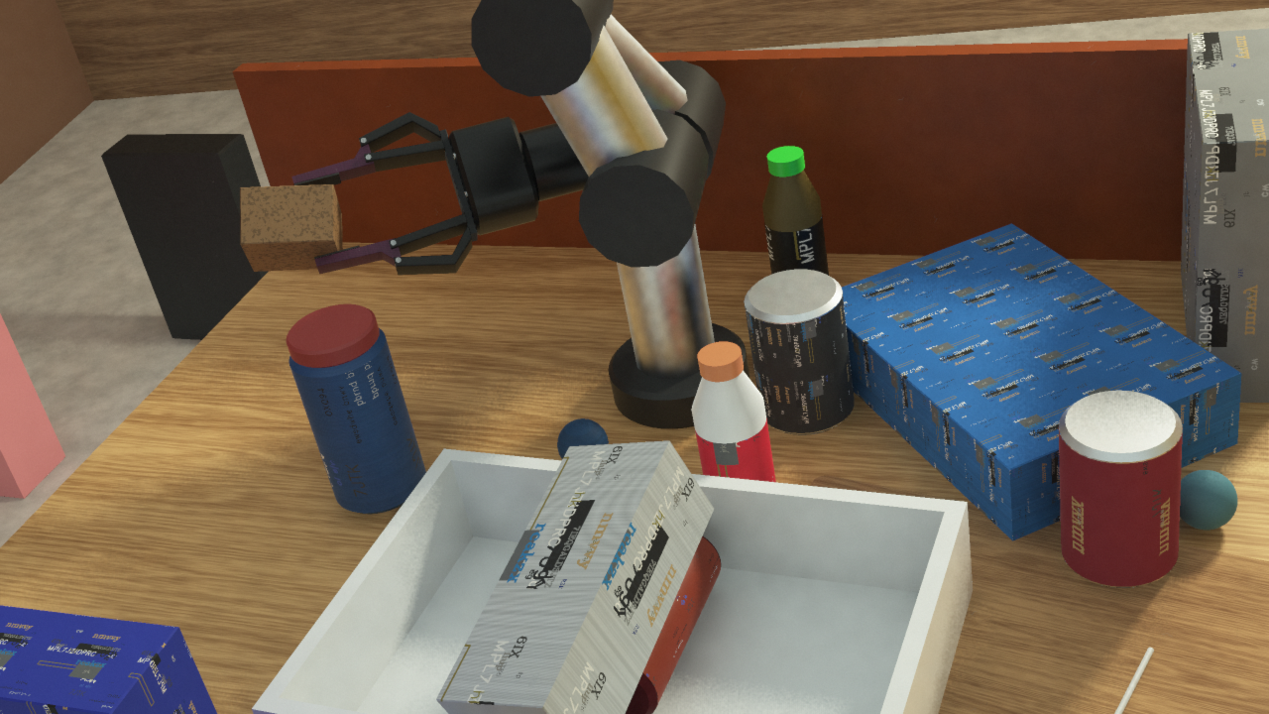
What's the camera depth reading for the can at pixel x=800, y=350, in inches?
Answer:
Looks like 45.0 inches.
How far does the box at pixel x=585, y=587 lie from the point of view of this shot, in inches?
Answer:
I'd estimate 35.3 inches.
Need depth of the jar at pixel x=355, y=408 from the camera. Report lengths in inches.
Answer:
44.9 inches.
Does the camera see the surface at x=87, y=89 at a greater distance than the bottle at pixel x=793, y=214? Reply YES or NO.
Answer:
YES
Is the surface at x=882, y=251 less than 90 inches out from the lens? Reply YES or NO.
Answer:
YES
From this vantage point, how far off is the surface at x=1265, y=133, in inches?
Answer:
It's roughly 40.4 inches from the lens.
Tell me the distance from the camera to the surface at x=761, y=307. Report lengths in inches.
Answer:
Close to 45.2 inches.
